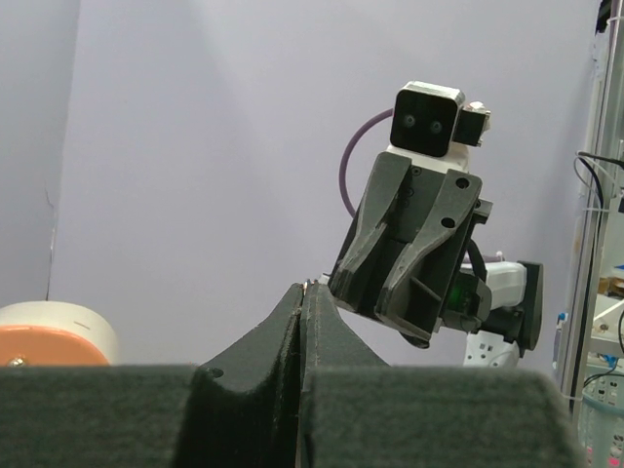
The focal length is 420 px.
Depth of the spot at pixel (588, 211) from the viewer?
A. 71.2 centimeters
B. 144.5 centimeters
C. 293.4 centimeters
A

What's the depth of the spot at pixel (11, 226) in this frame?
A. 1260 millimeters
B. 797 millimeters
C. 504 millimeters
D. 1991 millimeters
B

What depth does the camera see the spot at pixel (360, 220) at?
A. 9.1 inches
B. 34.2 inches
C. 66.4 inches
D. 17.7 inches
A

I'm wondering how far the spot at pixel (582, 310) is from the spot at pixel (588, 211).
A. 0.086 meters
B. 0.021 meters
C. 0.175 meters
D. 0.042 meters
C

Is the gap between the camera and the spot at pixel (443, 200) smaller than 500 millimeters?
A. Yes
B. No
A

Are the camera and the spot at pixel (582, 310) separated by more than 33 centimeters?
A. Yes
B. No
A

